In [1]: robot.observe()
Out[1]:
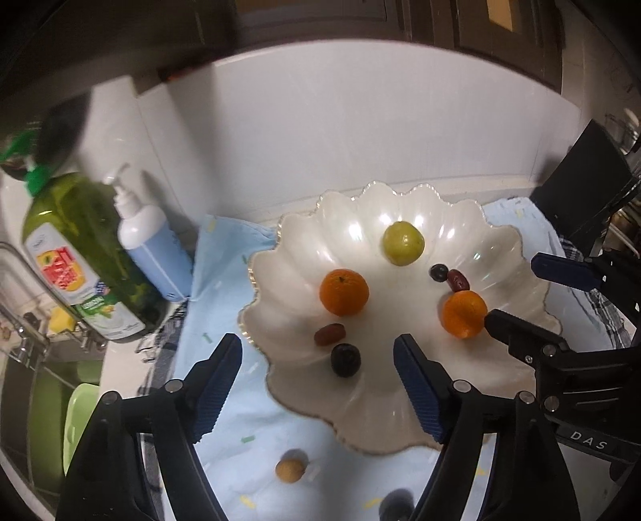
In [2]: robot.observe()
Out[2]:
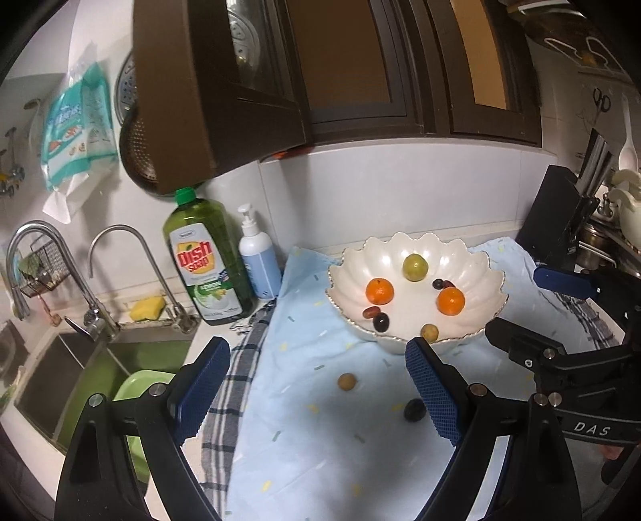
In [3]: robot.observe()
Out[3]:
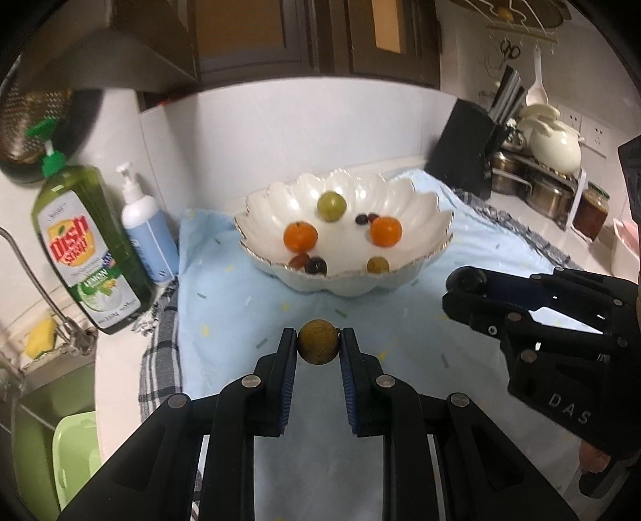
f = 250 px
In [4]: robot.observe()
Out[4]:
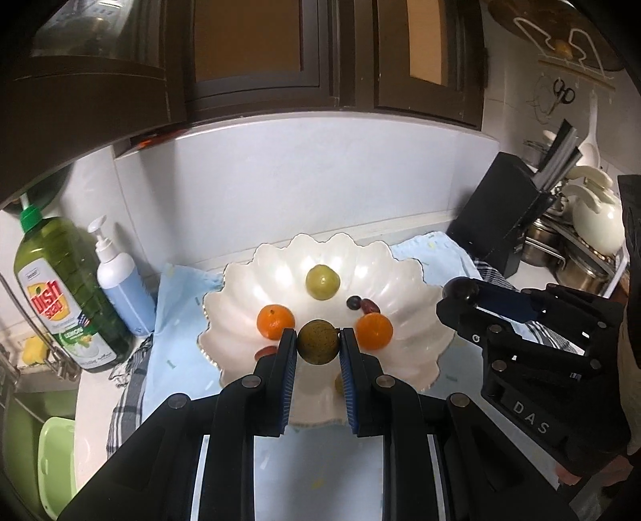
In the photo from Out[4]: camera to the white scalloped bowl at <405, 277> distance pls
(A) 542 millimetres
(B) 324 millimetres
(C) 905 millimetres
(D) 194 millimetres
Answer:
(B)
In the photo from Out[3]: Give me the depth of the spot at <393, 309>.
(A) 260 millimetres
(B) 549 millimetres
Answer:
(A)
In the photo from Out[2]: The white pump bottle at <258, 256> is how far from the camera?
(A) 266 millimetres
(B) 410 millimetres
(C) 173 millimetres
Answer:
(B)
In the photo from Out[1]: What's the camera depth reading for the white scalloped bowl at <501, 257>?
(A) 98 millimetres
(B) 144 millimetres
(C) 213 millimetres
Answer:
(C)
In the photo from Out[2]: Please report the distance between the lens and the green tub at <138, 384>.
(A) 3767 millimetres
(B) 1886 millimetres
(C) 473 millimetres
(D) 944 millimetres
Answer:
(C)
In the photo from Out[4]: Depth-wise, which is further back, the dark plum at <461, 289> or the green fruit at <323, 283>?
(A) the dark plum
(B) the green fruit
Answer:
(B)
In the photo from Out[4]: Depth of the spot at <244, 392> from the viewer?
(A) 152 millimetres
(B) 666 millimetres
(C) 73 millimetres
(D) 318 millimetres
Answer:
(C)
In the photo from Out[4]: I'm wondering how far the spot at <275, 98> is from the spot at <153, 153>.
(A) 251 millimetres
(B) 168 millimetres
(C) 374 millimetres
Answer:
(A)
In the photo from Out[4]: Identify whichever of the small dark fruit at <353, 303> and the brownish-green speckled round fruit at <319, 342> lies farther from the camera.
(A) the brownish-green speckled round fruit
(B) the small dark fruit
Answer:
(B)
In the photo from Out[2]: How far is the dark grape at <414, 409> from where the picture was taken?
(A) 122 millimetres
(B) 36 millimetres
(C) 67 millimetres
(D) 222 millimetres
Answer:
(D)
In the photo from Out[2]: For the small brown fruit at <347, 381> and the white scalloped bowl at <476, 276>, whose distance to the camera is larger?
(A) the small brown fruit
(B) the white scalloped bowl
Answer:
(B)
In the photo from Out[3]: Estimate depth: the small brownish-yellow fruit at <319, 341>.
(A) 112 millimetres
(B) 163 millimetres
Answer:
(A)
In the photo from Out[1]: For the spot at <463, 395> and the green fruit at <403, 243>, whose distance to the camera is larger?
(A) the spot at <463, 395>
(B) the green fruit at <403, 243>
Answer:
(B)
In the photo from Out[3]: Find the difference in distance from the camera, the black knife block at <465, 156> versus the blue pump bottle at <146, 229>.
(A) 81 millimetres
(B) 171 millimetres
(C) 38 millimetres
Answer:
(B)
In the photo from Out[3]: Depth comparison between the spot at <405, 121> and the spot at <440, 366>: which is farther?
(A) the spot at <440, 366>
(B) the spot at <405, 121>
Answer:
(B)
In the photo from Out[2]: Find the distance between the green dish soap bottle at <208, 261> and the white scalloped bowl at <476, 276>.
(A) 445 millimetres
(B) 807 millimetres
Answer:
(A)
